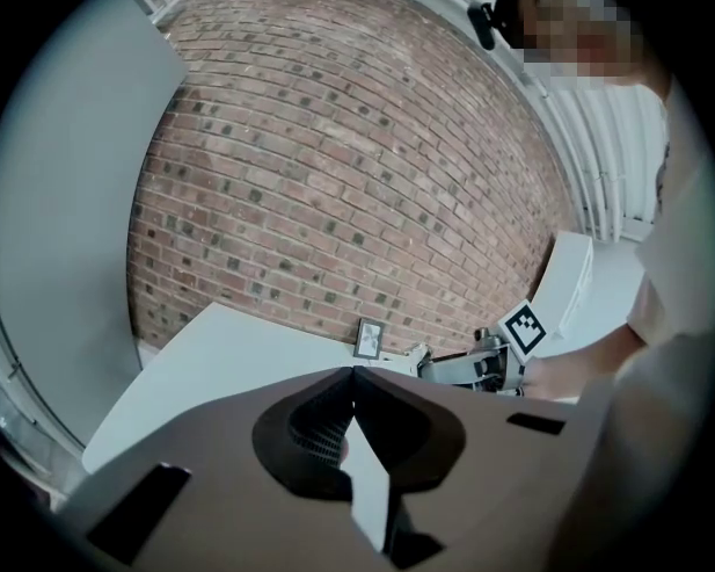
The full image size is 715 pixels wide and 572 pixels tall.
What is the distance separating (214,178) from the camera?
0.41 meters

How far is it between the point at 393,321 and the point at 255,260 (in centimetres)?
59.9

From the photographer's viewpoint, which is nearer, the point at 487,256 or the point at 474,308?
the point at 487,256

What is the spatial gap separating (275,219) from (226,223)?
0.542ft

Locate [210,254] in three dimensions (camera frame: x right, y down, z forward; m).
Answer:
(-0.498, -0.108, 0.483)

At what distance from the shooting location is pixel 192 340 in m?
0.35

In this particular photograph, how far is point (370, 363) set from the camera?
644mm

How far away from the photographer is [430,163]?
558mm

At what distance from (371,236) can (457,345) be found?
33.15 inches

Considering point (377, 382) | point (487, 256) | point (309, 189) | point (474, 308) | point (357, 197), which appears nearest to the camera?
point (377, 382)

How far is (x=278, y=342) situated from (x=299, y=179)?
531 mm

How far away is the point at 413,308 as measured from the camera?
0.76m

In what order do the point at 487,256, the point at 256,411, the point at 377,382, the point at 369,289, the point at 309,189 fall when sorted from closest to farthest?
the point at 256,411, the point at 377,382, the point at 309,189, the point at 369,289, the point at 487,256

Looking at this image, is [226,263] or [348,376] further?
[226,263]

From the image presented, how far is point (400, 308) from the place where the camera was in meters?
0.74

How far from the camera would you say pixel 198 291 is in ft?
1.66

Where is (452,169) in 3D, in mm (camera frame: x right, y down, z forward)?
(386, -469, 585)

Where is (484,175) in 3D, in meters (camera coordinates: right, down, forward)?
(0.588, -0.507, 0.627)

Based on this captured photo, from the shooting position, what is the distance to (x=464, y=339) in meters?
0.95

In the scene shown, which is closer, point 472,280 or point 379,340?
point 379,340

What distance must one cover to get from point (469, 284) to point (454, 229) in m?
0.31

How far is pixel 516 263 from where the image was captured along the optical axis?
871 mm

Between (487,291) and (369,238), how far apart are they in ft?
2.52
